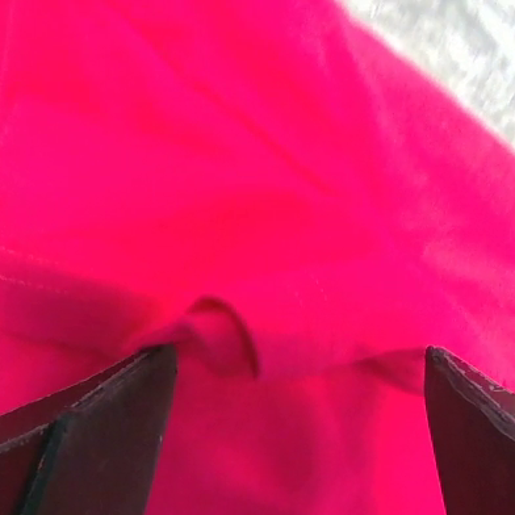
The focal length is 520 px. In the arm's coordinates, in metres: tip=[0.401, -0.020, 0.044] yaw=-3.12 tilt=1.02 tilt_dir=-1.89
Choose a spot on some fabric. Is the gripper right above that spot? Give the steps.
Fabric: pixel (193, 163)
Spot straight below the gripper: (288, 354)
Offset right in the image ≈ -0.028 m
Offset up in the image ≈ 0.056 m
Image right, in the arm's axes = (cos(yaw), sin(yaw)) = (cos(-3.12), sin(-3.12)) = (-1.000, -0.022)
Image up, in the arm's axes = (-sin(yaw), cos(yaw)) = (0.022, -1.000)
Move = offset right × image right + offset up × image up = -0.028 × (-1.000, -0.022) + 0.056 × (0.022, -1.000) = (0.029, -0.055) m
Goal = tip + move = (0.401, -0.020) + (0.029, -0.055) = (0.430, -0.075) m
Distance to move = √(0.029² + (-0.055)²) = 0.062 m
Lined up (within 0.02 m)? 0.062 ≥ 0.02, so no
